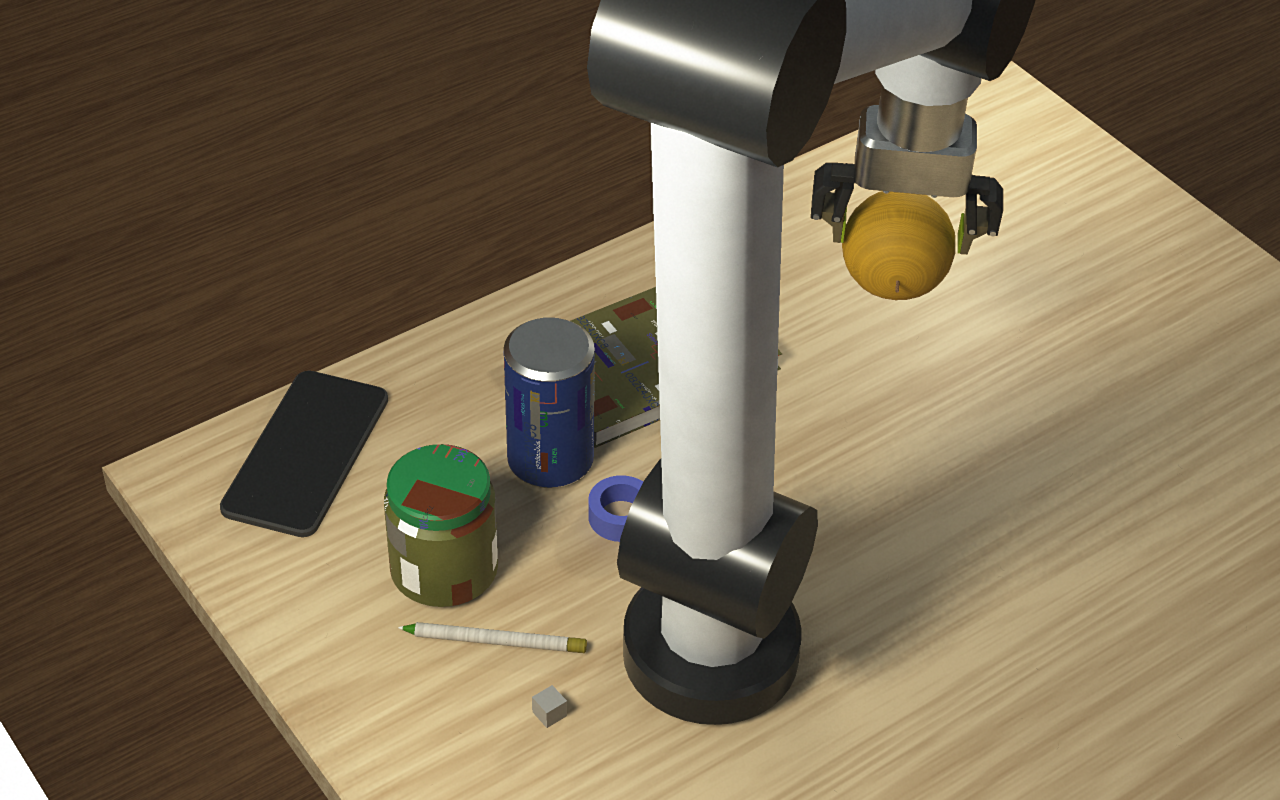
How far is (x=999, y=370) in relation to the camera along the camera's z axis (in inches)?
69.86

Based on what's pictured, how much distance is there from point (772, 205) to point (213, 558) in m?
0.607

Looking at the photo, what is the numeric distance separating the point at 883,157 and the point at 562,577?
0.381 metres

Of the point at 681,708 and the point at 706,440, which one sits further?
the point at 681,708

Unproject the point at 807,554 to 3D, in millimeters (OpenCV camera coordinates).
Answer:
(113, 104, 1495)

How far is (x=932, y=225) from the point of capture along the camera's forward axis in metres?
1.598

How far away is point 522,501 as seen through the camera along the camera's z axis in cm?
166.6

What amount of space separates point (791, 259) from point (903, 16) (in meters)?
0.586

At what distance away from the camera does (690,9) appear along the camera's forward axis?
3.624 ft

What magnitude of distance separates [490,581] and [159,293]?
1.384 metres

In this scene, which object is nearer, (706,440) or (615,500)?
(706,440)

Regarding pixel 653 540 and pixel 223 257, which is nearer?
pixel 653 540

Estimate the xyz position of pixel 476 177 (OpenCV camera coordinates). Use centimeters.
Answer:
(-22.3, -30.4, 303.2)

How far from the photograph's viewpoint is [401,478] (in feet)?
5.077

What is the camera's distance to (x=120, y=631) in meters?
2.467

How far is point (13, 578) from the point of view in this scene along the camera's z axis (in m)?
2.517

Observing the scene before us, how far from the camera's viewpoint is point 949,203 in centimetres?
191.9
